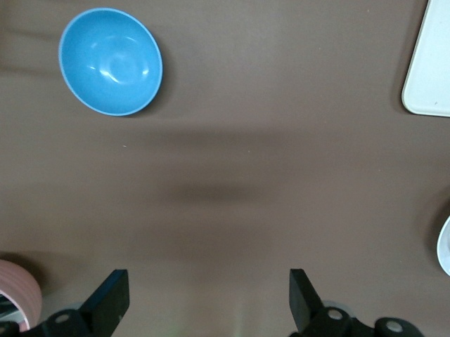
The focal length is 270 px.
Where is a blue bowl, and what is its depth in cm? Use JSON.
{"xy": [110, 62], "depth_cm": 39.6}
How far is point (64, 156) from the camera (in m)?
0.451
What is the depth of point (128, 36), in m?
0.380
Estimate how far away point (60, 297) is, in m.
0.543
